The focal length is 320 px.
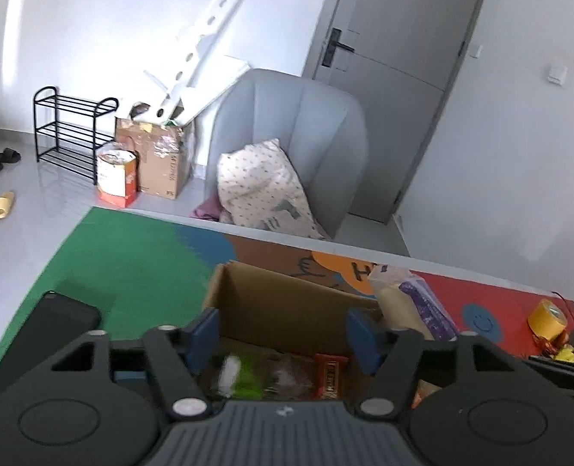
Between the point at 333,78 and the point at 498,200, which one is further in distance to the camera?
the point at 333,78

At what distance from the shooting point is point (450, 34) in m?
1.435

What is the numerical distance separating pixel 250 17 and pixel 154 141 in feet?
2.797

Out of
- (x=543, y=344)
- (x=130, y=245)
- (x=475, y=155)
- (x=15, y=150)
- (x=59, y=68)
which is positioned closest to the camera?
(x=130, y=245)

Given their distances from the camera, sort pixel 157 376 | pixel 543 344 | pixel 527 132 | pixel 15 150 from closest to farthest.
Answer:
1. pixel 157 376
2. pixel 543 344
3. pixel 527 132
4. pixel 15 150

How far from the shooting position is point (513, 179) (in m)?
1.066

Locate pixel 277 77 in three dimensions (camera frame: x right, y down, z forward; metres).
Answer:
(-0.030, -0.482, 0.914)

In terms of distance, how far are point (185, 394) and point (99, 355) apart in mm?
32

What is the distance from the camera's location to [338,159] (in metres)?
0.947

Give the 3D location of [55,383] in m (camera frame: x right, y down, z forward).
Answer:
(-0.056, 0.036, 0.056)

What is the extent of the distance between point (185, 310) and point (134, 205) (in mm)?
1463

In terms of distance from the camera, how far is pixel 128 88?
1626 mm

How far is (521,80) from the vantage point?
3.360 ft

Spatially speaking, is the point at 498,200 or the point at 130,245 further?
the point at 498,200

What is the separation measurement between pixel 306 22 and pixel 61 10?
1.580 metres

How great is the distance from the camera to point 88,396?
55 mm

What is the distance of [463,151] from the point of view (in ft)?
4.766

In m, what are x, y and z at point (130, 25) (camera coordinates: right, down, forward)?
(-0.899, -1.210, 1.406)

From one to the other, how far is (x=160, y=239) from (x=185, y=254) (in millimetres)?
44

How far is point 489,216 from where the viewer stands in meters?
1.190

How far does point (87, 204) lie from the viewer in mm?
1504

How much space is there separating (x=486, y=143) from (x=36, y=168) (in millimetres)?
2627

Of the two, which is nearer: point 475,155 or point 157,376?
point 157,376
